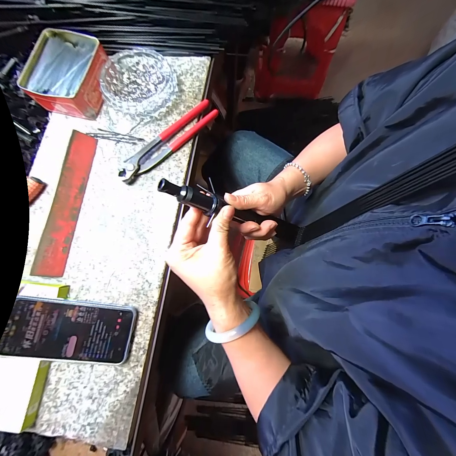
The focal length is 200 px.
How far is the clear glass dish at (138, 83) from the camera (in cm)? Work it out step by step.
Edges: (100, 82), (177, 82)
Real size across the view ≈ 13.3 cm
Size in pixels = 177 - 100 = 77 px
Distance from the camera = focal length · real size / size in pixels = 200 · 13.3 / 77 = 34.5 cm
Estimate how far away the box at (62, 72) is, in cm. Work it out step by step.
Edges: (17, 79), (102, 97)
Real size across the view ≈ 14.8 cm
Size in pixels = √((102 - 17)² + (97 - 79)²) = 87 px
Distance from the camera = focal length · real size / size in pixels = 200 · 14.8 / 87 = 34.0 cm
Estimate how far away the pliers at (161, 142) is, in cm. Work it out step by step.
Edges: (123, 181), (215, 108)
Real size across the view ≈ 20.0 cm
Size in pixels = √((215 - 123)² + (181 - 108)²) = 117 px
Distance from the camera = focal length · real size / size in pixels = 200 · 20.0 / 117 = 34.2 cm
